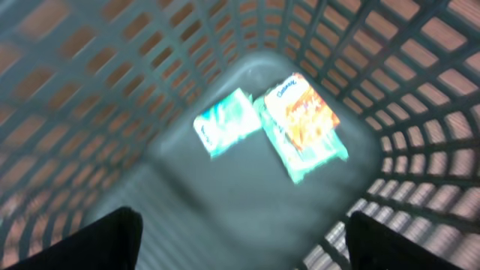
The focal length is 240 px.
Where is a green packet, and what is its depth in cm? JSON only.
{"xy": [229, 121], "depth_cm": 28.5}
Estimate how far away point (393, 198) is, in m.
0.231
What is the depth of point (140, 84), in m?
0.224
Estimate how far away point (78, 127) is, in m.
0.205
